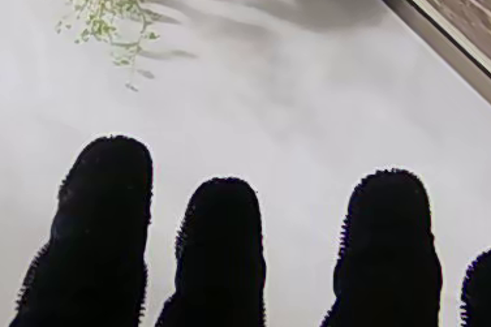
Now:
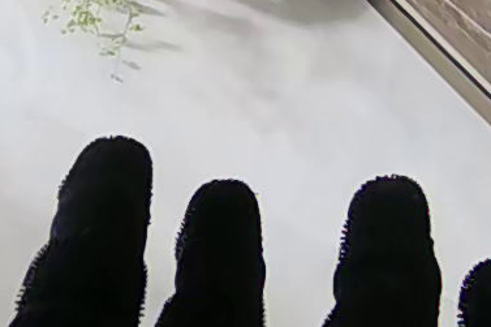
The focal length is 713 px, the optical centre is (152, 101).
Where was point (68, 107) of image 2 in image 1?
[80, 115]
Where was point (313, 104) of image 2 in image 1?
[332, 111]
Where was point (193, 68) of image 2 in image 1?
[208, 76]
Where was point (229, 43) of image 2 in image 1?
[245, 50]
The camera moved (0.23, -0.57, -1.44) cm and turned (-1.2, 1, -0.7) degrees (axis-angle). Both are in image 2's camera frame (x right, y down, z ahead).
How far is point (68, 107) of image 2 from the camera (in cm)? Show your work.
In image 1: (80, 115)
Lens distortion: small
Without the rotation = (80, 115) rotated by (1.2, -1, 0.7) degrees = (67, 99)
Shift in y = 99 - 107 = -8 px, too small to triangulate
Depth by eye ≈ 77.4 cm
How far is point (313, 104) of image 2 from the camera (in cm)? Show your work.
In image 1: (332, 111)
Lens distortion: small
Without the rotation = (332, 111) rotated by (1.2, -1, 0.7) degrees = (319, 98)
Shift in x = 319 - 313 = 6 px, too small to triangulate
Depth by eye ≈ 69.2 cm
